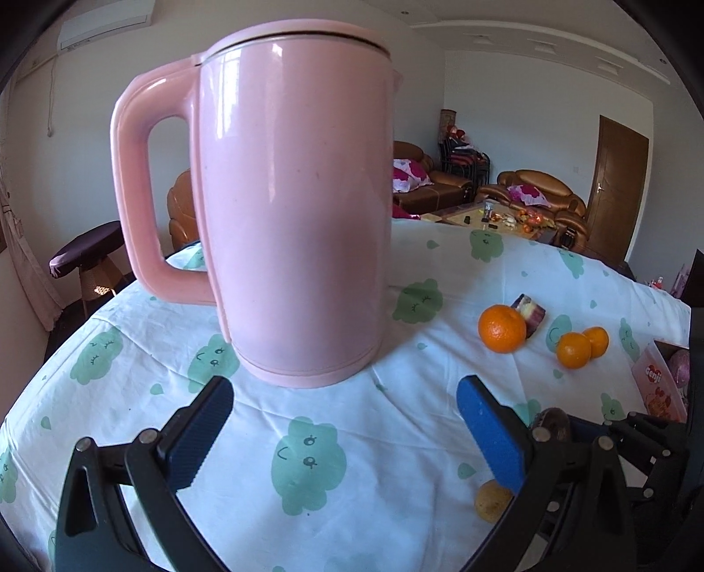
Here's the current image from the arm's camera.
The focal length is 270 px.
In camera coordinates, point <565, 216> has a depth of 227 cm.
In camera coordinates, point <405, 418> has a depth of 16 cm.
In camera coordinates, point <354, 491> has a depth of 12 cm.
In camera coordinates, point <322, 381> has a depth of 19 cm.
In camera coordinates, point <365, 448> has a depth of 15 cm.
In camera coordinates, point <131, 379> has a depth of 16 cm.
